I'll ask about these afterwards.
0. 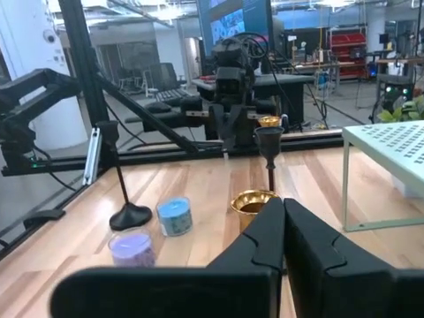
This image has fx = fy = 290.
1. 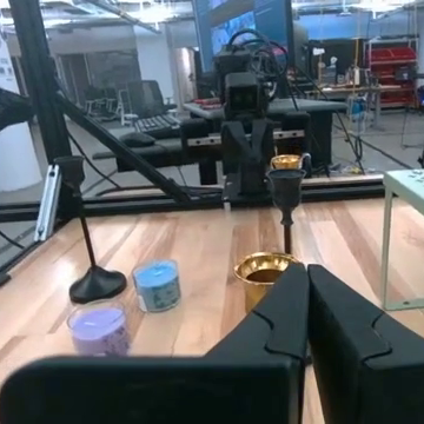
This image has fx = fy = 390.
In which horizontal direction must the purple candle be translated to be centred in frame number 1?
right

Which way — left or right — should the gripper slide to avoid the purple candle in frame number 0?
right

